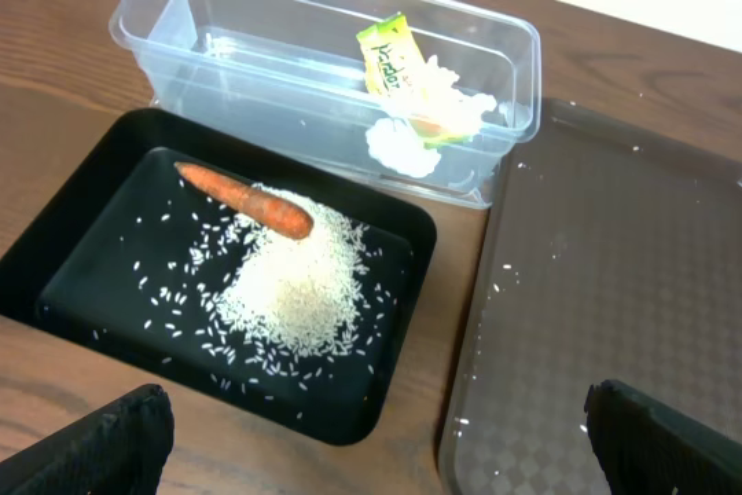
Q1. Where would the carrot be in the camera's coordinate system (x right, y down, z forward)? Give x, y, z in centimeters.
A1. (-9.8, -3.8, 35.5)

